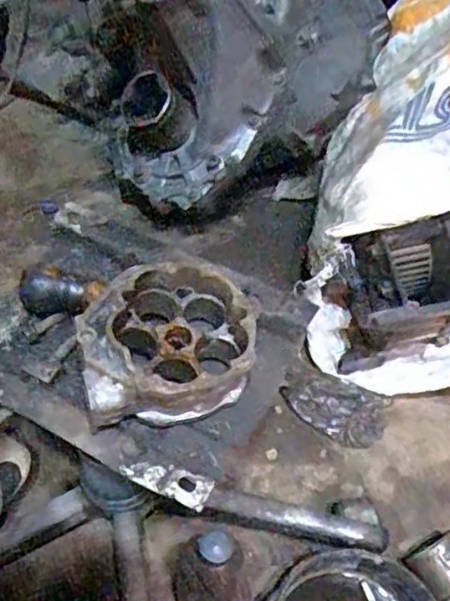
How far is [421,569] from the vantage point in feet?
2.303

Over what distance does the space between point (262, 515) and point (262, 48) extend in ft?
2.099

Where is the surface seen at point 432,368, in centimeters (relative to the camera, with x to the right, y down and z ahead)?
(30.4, 10.2, 89.5)

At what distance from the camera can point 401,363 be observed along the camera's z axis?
2.996 ft

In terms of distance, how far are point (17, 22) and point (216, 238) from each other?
458mm

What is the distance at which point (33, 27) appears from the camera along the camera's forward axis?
35.62 inches

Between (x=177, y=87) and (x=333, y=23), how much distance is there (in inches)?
10.79

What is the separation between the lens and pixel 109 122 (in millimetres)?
1004

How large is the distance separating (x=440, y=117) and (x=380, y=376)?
0.370m

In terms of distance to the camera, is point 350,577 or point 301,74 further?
point 301,74

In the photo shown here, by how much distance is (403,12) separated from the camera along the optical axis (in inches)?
40.75

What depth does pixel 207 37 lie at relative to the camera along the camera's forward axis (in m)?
0.857

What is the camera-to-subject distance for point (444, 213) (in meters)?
0.750

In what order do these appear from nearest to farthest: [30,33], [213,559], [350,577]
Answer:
1. [213,559]
2. [350,577]
3. [30,33]

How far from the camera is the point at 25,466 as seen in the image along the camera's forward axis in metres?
0.728

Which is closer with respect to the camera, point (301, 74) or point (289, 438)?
point (289, 438)

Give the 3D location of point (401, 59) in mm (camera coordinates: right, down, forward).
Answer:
(283, -386, 1016)

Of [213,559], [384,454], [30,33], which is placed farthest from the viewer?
[30,33]

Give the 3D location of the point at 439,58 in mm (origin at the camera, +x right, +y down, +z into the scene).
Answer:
(306, -345, 905)

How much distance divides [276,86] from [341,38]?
0.532ft

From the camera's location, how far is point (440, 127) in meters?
0.839

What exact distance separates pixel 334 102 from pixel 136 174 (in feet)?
1.101

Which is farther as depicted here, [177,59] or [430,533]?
[177,59]
